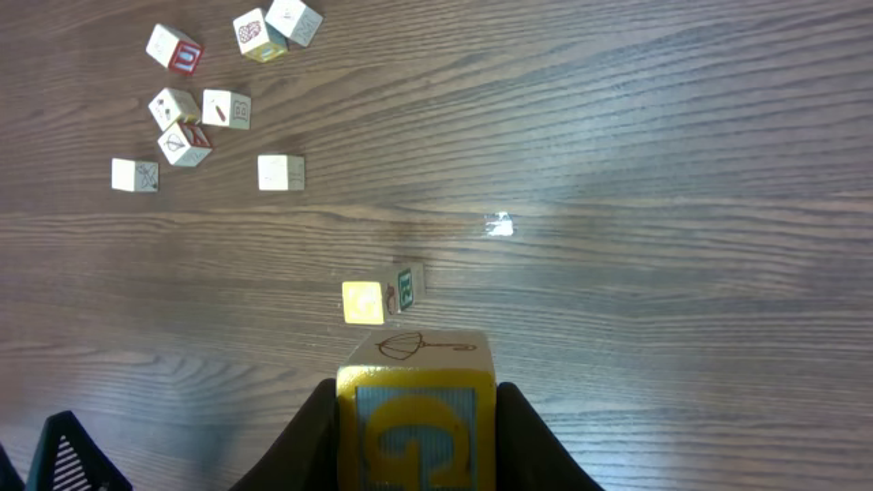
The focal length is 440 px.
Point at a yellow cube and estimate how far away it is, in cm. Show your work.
Location: (416, 388)
Edges: (340, 410), (494, 410)
Apparent size = 494 − 340 = 154 px
Physical size ≈ 2.9 cm
Depth = focal length × physical size / apparent size = 440 × 2.9 / 154 = 8.3 cm
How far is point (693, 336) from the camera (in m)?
0.33
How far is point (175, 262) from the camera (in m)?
0.47
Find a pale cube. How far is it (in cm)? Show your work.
Location: (225, 104)
Edges: (225, 126), (228, 90)
Apparent size = √((228 − 225)² + (126 − 90)²) = 36 px
Physical size ≈ 3.3 cm
Depth = focal length × physical size / apparent size = 440 × 3.3 / 36 = 40.3 cm
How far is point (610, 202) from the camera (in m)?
0.34
